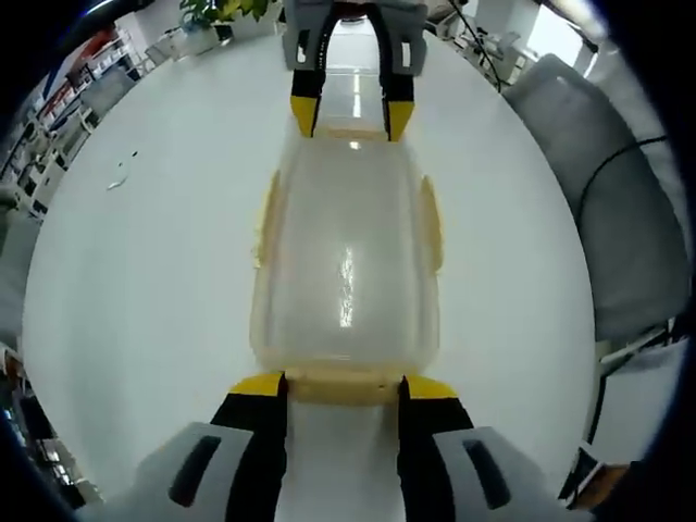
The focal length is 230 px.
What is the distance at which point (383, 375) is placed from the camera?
0.113 m

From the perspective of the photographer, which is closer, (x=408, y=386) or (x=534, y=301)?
(x=408, y=386)

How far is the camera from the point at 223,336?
128 mm

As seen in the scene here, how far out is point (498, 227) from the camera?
0.507 ft

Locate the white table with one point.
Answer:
(141,272)

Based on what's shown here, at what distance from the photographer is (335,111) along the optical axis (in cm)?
19.7

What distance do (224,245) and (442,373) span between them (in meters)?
0.168

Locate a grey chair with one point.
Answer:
(596,186)

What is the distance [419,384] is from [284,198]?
14.7 centimetres

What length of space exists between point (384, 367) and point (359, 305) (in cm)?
4.0

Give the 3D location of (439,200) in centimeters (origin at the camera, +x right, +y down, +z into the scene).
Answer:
(7.4, -5.3, 16.0)

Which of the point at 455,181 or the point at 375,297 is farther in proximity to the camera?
the point at 455,181

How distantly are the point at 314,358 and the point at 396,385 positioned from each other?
0.159 ft

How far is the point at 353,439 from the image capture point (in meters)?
0.109

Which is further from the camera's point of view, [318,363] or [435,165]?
[435,165]

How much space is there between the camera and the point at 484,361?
123 millimetres

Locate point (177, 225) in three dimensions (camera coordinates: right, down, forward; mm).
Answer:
(-139, -36, 154)

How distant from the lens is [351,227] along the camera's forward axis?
15.1 centimetres

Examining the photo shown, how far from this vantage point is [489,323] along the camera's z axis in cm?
13.1
